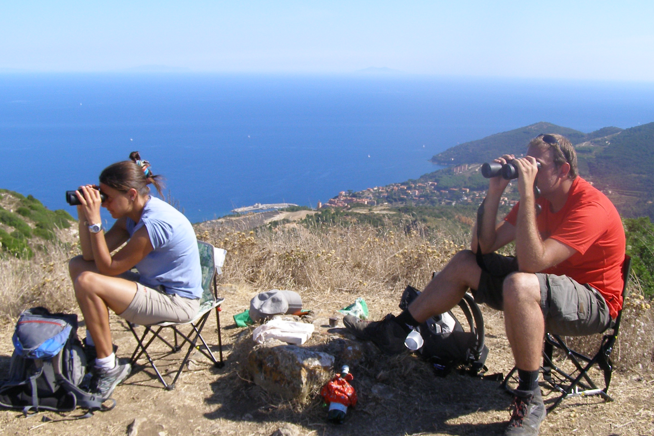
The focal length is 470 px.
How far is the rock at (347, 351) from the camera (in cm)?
298.4
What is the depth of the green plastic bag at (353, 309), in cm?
394.1
